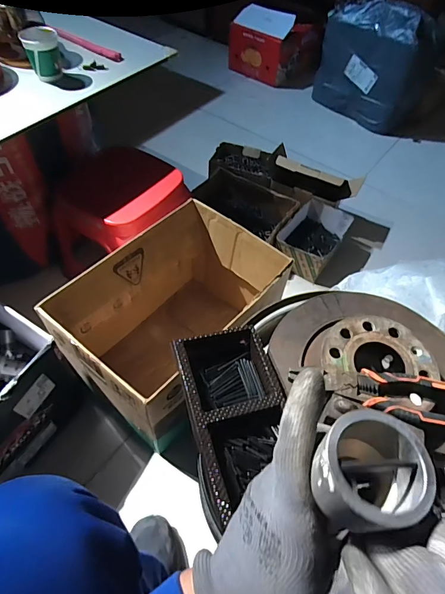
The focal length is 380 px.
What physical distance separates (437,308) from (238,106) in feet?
3.669

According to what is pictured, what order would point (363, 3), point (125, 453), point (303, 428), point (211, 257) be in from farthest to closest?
point (363, 3) > point (211, 257) > point (125, 453) > point (303, 428)

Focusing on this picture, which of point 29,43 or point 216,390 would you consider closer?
point 216,390

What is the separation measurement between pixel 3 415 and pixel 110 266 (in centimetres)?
29.3

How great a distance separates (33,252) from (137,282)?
0.323 m

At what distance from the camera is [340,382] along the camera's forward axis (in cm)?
45.4

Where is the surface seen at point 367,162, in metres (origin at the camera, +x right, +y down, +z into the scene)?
(0.593, -0.547, 1.567)

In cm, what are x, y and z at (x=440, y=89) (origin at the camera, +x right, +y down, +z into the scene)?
(81.4, -77.4, 143.6)

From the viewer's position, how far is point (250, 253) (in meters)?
0.791

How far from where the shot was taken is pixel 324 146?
5.177 feet

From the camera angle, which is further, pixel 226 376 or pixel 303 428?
pixel 226 376

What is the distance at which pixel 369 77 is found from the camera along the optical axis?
1330 mm

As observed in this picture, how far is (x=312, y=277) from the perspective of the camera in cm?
101.3

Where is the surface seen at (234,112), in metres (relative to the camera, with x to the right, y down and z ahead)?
(0.045, -0.716, 1.491)

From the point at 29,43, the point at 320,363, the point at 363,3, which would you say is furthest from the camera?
the point at 363,3

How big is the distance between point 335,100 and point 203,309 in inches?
41.51

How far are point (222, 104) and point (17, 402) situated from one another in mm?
1286

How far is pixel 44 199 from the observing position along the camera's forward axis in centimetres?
83.6

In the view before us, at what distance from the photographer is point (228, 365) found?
1.698 ft

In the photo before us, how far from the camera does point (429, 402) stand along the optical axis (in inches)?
18.13

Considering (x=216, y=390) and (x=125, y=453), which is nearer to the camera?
(x=216, y=390)

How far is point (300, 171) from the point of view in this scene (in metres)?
1.016

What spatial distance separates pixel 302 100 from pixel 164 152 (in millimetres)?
614
